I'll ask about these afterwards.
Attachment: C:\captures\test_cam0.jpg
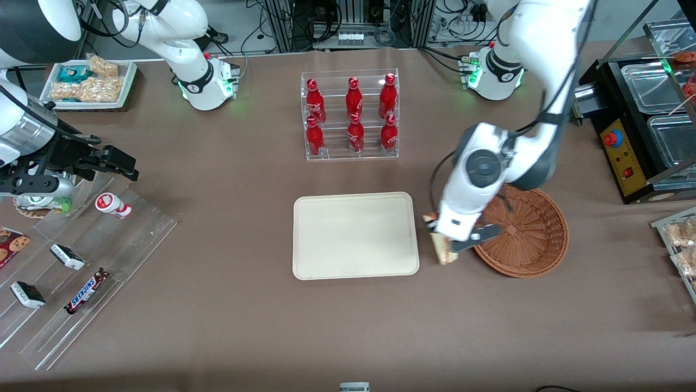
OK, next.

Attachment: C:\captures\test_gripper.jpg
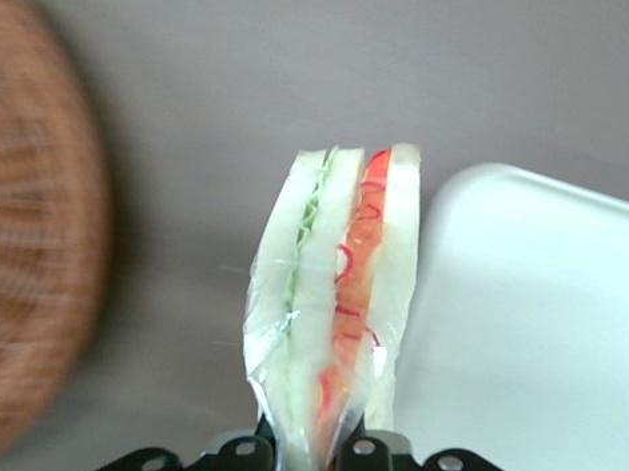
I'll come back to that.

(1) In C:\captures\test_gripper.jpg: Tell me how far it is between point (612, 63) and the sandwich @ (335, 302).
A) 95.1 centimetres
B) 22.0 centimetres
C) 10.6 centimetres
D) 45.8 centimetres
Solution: B
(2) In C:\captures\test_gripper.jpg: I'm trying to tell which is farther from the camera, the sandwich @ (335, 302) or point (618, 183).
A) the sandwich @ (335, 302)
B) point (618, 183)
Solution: B
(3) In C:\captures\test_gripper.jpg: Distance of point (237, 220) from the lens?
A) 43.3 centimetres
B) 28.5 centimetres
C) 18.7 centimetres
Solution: B
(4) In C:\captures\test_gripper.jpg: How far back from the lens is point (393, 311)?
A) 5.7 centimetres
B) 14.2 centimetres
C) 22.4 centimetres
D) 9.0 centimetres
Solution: B
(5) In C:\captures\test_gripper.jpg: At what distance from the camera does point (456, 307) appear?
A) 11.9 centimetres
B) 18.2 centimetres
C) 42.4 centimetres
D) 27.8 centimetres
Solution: D
